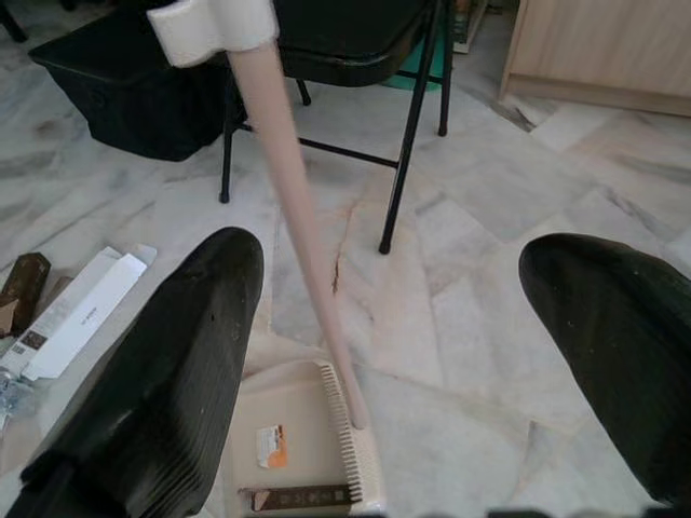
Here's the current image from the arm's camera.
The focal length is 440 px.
Is the surface at 245,491 out past 350 mm from the camera?
Yes
Work out which of the surface at 102,105 and the surface at 201,268 is closer to the camera.
surface at 201,268
what's the real distance the surface at 245,491 to the surface at 199,488
Measure in mm. Just the number.
686
Range to the surface at 592,331 in mm? Just the number.
80
Estimate, in the real 3D scene, the distance from the surface at 592,331 to the surface at 102,105. Measure in mm. Just the number.
1216
I'd like the distance from the camera to the surface at 651,214. Measure in mm. Just the number.
961
